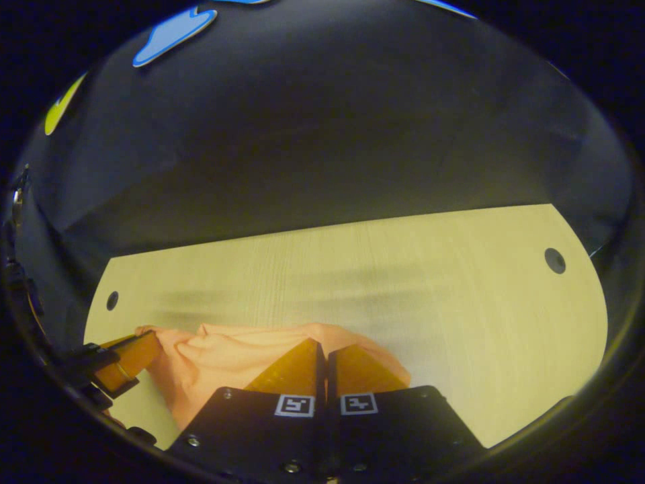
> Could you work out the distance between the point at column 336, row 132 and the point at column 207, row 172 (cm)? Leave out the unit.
16.5
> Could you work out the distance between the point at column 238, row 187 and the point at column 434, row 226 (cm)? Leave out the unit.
32.1
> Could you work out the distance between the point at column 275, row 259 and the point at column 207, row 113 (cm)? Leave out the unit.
26.4
